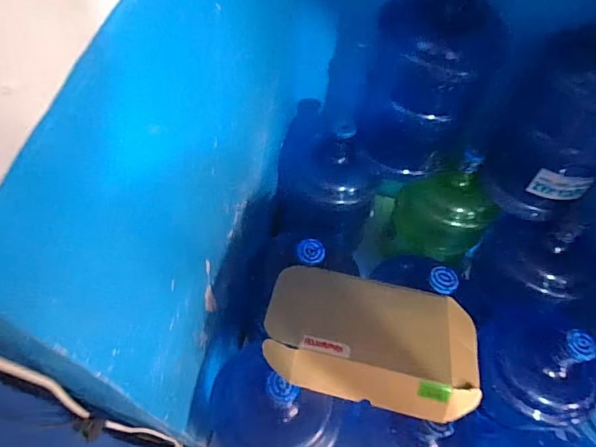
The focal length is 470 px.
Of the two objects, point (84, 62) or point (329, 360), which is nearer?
point (84, 62)

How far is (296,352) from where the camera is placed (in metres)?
0.76

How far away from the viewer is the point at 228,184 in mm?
841

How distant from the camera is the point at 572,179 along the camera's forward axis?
3.203ft

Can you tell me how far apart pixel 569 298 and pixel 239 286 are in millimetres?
761

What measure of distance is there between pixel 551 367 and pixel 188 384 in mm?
698

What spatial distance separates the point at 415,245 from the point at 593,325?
45.5 cm

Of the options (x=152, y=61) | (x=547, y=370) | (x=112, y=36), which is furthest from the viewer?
(x=547, y=370)

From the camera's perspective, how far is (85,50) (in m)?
0.35

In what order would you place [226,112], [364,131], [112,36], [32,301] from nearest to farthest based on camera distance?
1. [32,301]
2. [112,36]
3. [226,112]
4. [364,131]

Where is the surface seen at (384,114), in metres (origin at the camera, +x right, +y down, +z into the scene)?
(0.203, -0.256, 1.108)

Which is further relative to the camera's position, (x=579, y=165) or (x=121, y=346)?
(x=579, y=165)

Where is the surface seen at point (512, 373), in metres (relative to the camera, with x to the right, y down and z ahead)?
(0.433, 0.303, 0.945)

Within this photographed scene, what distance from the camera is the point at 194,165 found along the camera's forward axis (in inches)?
25.32

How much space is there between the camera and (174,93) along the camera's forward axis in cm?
53.7

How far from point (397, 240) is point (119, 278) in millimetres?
930

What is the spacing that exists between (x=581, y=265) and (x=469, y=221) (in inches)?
15.65

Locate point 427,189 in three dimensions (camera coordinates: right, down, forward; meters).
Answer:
(0.322, -0.083, 1.171)

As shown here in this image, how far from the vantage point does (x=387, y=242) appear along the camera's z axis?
1304mm

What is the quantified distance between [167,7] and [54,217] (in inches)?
9.54

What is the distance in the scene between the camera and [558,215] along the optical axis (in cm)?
104.9

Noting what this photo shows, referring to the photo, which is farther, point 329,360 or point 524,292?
point 524,292

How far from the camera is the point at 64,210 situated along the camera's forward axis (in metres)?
0.36
